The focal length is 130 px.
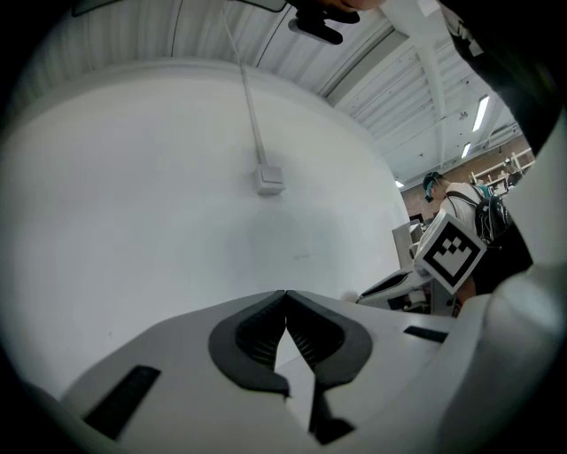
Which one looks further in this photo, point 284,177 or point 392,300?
point 284,177

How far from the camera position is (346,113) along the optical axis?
1.260 m

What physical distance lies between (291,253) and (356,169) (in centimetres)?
77.7

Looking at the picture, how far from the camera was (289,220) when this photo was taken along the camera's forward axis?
1.395 ft

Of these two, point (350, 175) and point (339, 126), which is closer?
point (350, 175)

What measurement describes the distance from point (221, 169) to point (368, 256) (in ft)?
2.445

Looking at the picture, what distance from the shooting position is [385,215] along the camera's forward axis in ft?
2.896

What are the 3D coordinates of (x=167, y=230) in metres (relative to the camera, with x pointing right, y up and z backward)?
(-0.269, -0.011, -0.248)

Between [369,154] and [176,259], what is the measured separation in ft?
5.262

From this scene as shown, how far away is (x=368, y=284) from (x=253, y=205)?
2.090 feet

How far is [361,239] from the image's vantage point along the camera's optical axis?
609mm

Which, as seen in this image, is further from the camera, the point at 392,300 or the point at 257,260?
the point at 257,260

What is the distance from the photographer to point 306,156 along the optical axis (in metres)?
0.562

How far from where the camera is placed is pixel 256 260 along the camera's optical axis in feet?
1.111

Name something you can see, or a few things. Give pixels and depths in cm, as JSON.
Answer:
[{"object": "small box", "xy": [269, 179], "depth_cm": 37.5}]

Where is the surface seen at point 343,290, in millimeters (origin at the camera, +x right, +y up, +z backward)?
(225, -250, -466)

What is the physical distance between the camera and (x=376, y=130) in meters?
1.527

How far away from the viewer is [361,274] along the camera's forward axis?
1.804ft
